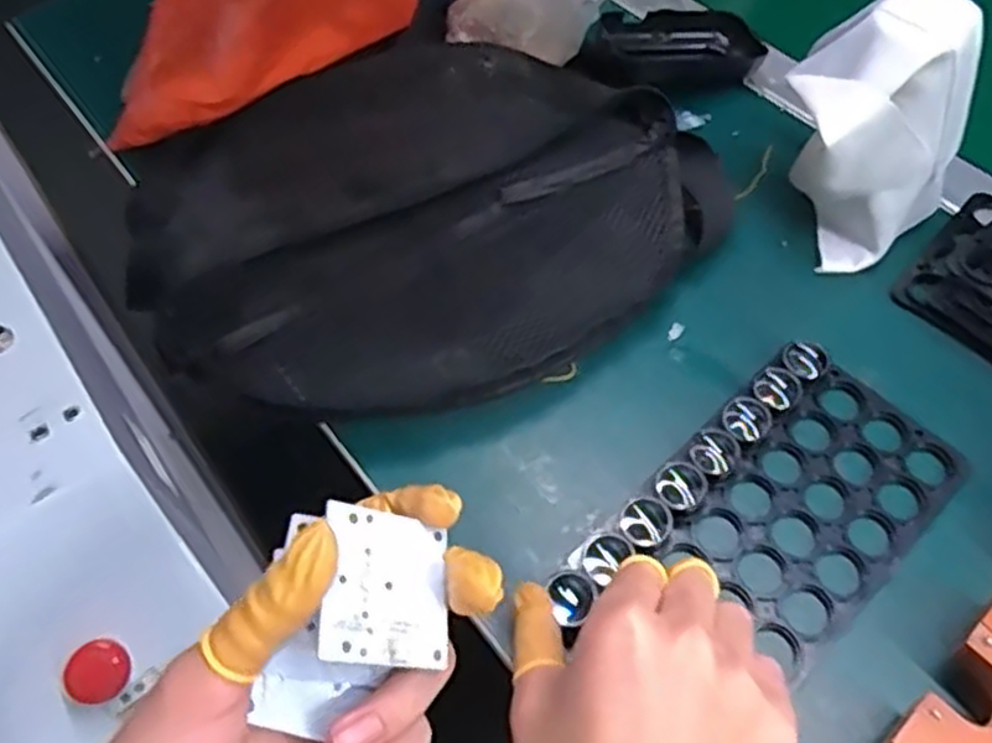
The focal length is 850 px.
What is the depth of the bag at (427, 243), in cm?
47.5
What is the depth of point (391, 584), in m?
0.254
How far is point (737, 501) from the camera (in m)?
0.364
